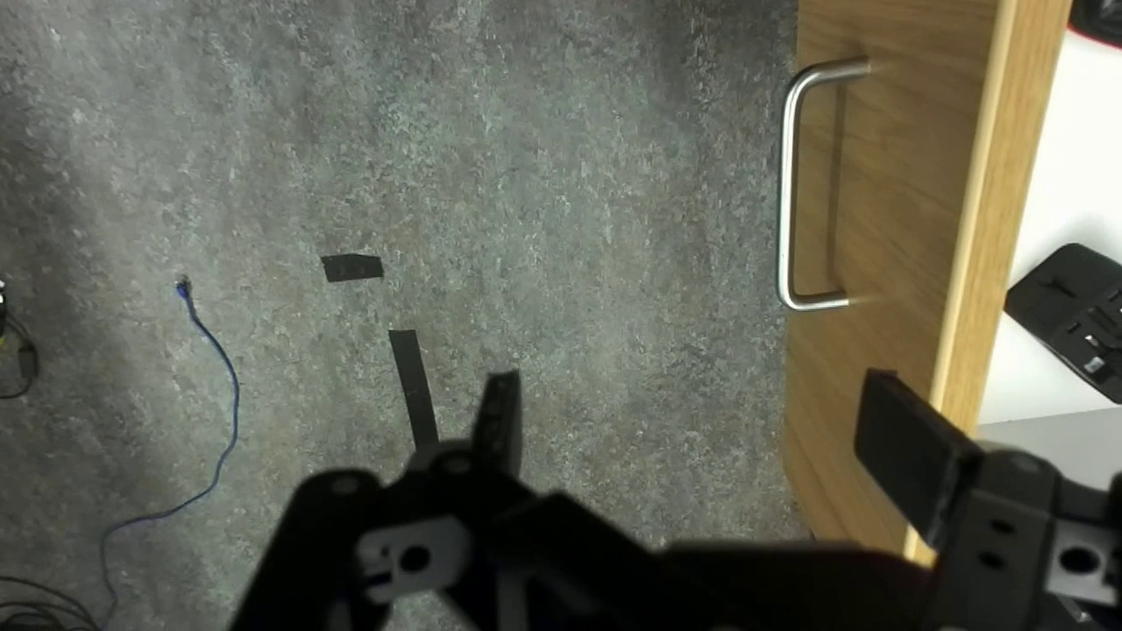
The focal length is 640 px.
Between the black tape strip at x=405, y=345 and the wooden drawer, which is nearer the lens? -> wooden drawer
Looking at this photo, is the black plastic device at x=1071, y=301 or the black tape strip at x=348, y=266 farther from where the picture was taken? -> black tape strip
